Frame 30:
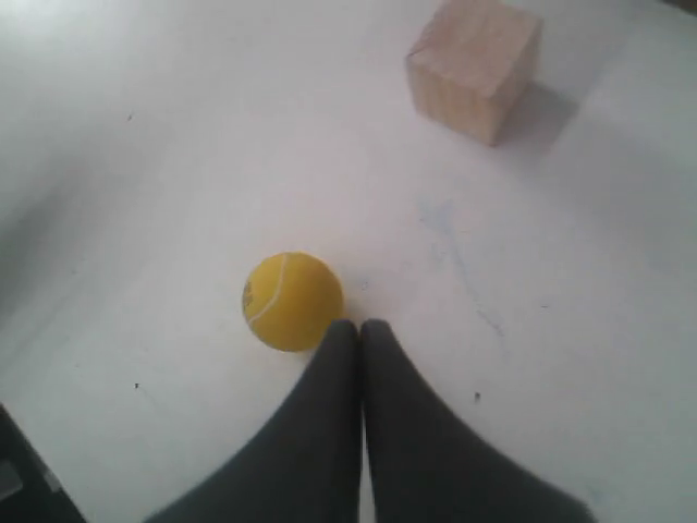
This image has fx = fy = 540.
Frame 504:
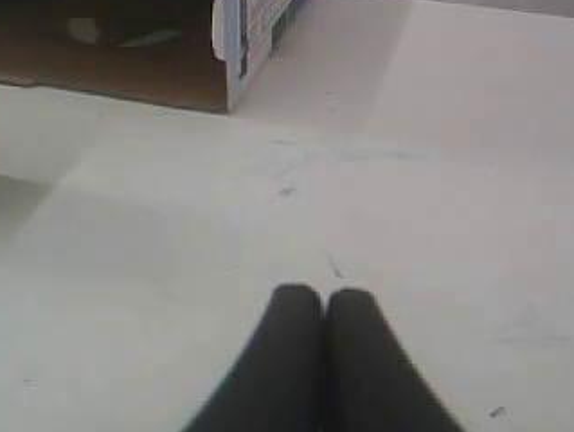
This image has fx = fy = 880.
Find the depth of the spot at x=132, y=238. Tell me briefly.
About 17.9 inches.
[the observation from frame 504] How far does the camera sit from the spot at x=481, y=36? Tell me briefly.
26.3 inches, roughly.
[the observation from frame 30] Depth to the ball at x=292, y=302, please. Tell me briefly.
Somewhere near 11.6 inches.
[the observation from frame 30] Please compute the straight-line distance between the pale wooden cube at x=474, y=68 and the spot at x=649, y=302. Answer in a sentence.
They're about 6.9 inches apart.
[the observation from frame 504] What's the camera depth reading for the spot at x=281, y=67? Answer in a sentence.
I'd estimate 24.4 inches.
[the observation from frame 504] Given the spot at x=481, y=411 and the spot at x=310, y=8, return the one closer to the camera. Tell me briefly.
the spot at x=481, y=411
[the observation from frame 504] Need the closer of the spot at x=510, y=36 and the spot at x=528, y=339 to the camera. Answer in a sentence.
The spot at x=528, y=339 is closer.
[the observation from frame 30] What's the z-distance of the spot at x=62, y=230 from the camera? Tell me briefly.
Approximately 16.4 inches.
